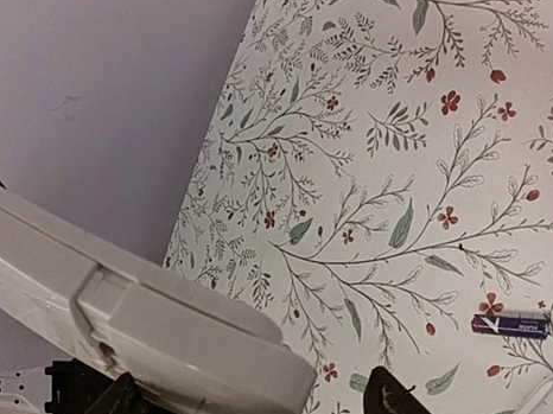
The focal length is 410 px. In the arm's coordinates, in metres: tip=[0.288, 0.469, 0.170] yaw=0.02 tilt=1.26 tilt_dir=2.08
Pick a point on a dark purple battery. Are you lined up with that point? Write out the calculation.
Dark purple battery: at (532, 327)
Where the gripper would land if lowered straight down: (252, 390)
Gap right in the image ≈ 0.022 m
Gap up in the image ≈ 0.016 m
Image right, in the arm's axes = (cos(yaw), sin(yaw)) = (cos(0.02), sin(0.02)) = (1.000, 0.020)
Image up, in the arm's axes = (-sin(yaw), cos(yaw)) = (-0.020, 1.000)
Move = gap right × image right + gap up × image up = 0.022 × (1.000, 0.020) + 0.016 × (-0.020, 1.000) = (0.022, 0.016) m
Target = tip + move = (0.288, 0.469) + (0.022, 0.016) = (0.310, 0.485) m
Length of the move = √(0.022² + 0.016²) = 0.027 m
Lined up (within 0.02 m)? 0.027 ≥ 0.02, so no
